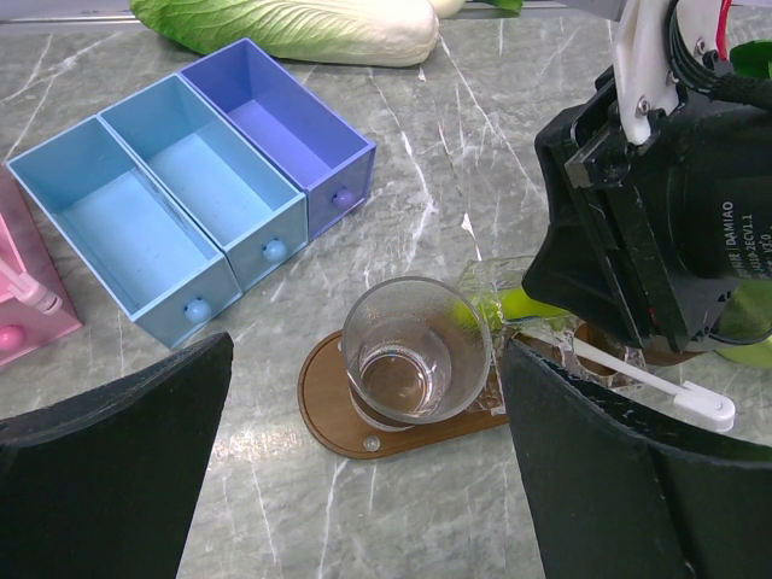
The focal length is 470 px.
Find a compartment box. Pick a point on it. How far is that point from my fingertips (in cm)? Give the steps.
Where the fingertips would meet: pixel (365, 348), depth ~ 14.9 cm
Compartment box: pixel (322, 156), depth ~ 45.8 cm
Forward = object depth - fingertip depth = 45.8 - 14.9 = 30.9 cm
Right of the fingertips ~ -5.4 cm
Down from the fingertips ~ -15.0 cm
Total distance = sqrt(forward**2 + right**2 + down**2) = sqrt(30.9**2 + (-5.4)**2 + (-15.0)**2) = 34.8 cm
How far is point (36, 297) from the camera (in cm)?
28.9
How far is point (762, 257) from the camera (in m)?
0.137
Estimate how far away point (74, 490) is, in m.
0.075
